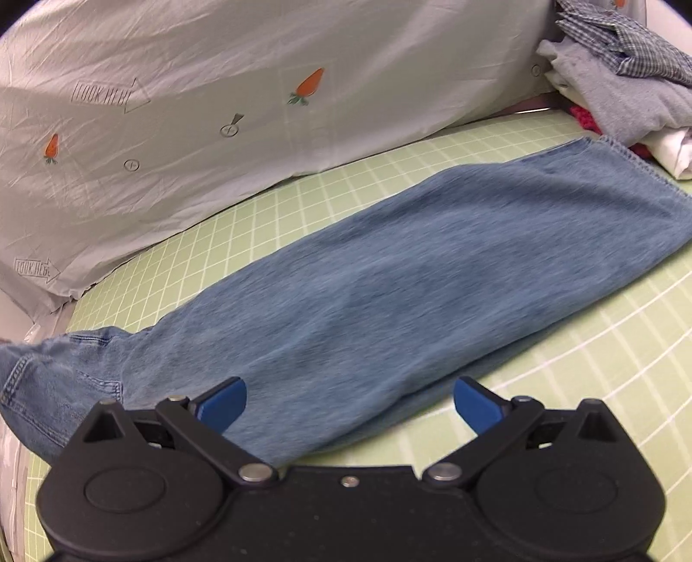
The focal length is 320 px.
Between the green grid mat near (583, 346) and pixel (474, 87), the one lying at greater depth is pixel (474, 87).
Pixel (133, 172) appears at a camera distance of 17.5in.
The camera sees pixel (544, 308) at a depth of 8.6in.
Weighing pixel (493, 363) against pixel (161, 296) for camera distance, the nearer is pixel (493, 363).
